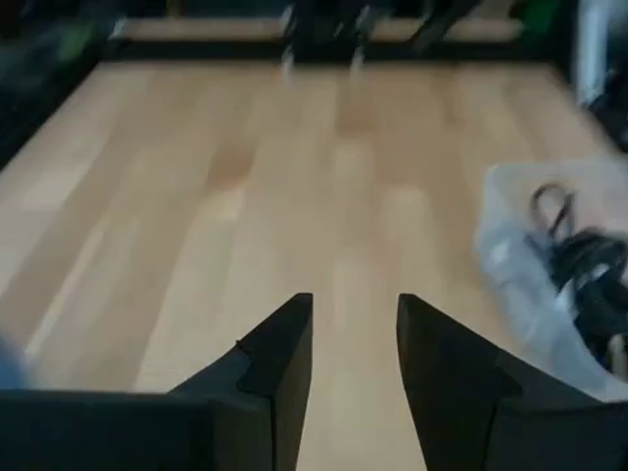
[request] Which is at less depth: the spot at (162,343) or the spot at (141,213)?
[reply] The spot at (162,343).
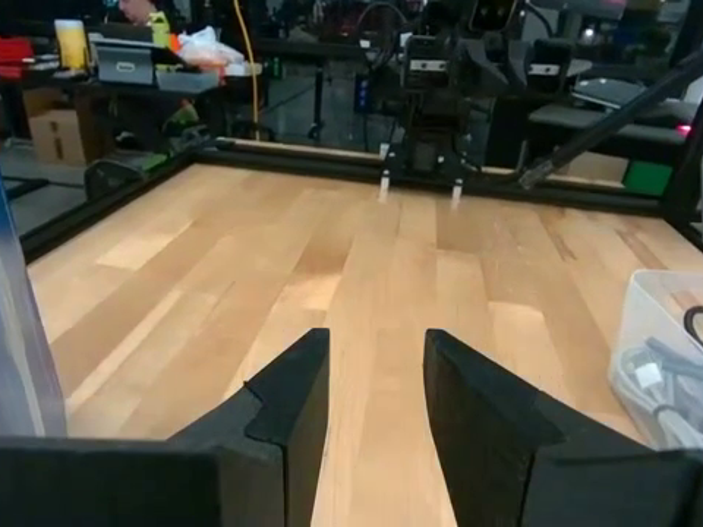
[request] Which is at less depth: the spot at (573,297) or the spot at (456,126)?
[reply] The spot at (573,297).
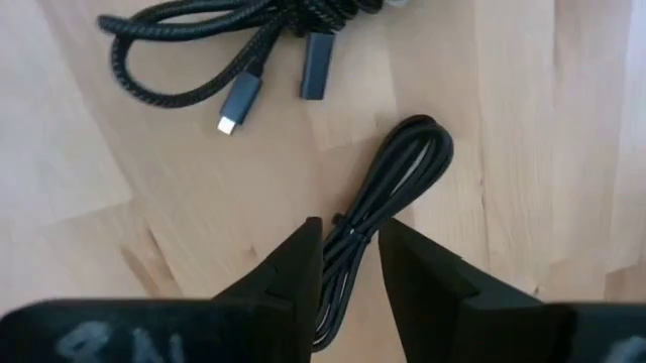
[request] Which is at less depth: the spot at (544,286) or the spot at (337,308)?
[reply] The spot at (337,308).
